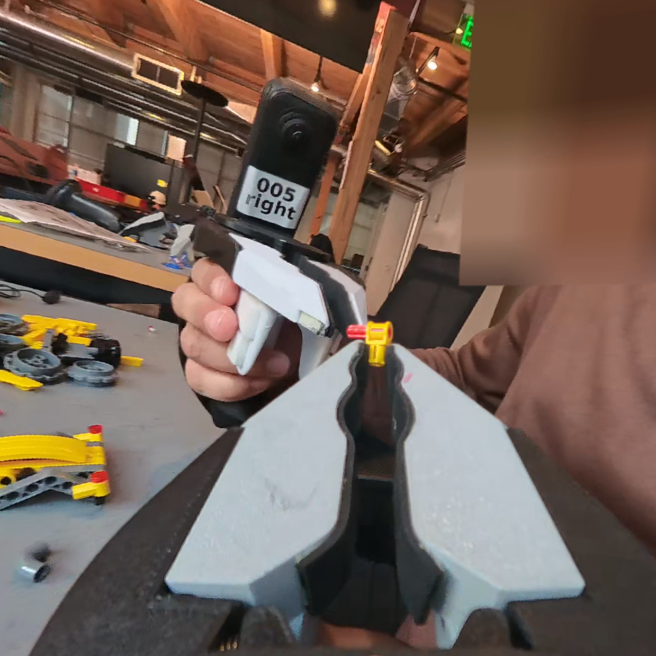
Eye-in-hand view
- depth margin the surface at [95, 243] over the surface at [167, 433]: 45.5 centimetres
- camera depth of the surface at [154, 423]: 36.3 centimetres
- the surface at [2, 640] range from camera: 15.6 centimetres
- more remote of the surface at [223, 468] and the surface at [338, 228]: the surface at [338, 228]
